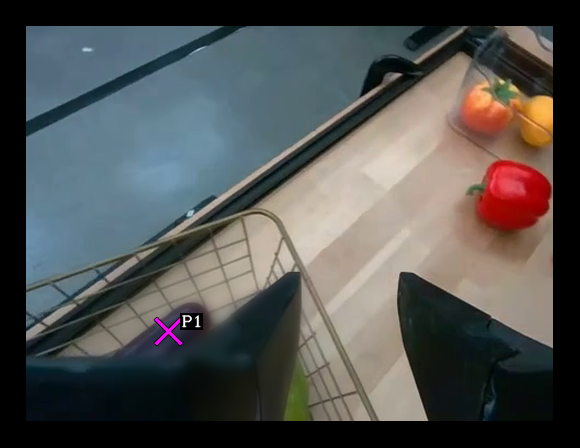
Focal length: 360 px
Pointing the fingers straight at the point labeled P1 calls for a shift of 0.148 m left and 0.143 m down.
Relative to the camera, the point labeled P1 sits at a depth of 0.322 m.
